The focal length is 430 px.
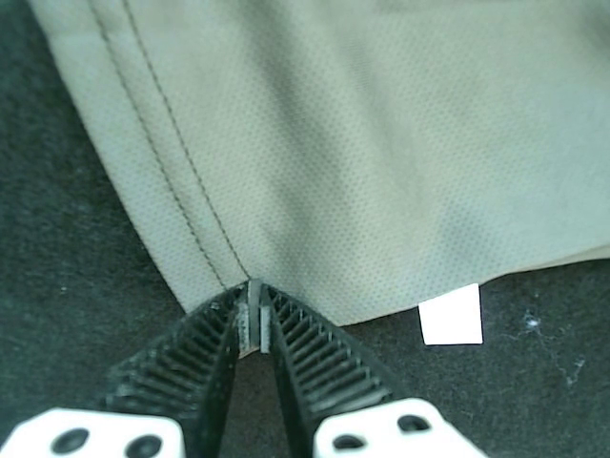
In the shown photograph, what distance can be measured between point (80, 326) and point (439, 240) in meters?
0.123

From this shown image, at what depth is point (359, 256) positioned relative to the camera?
144 millimetres

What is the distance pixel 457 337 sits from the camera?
0.514ft

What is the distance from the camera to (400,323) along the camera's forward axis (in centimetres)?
15.5

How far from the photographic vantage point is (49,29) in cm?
12.3

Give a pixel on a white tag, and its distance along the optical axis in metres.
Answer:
[451, 317], 0.154 metres

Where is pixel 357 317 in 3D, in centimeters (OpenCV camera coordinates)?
(2.2, 3.2, 14.8)

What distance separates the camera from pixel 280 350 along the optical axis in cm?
11.6

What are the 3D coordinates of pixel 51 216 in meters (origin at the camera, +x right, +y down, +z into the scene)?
(-0.073, -0.002, 0.132)

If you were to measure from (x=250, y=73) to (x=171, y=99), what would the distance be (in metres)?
0.026

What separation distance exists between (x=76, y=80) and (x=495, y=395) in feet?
0.592

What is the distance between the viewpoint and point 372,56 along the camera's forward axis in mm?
141

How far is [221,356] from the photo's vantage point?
0.370ft

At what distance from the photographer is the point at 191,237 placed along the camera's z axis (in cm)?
14.0

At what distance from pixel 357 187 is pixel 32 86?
10.0 centimetres
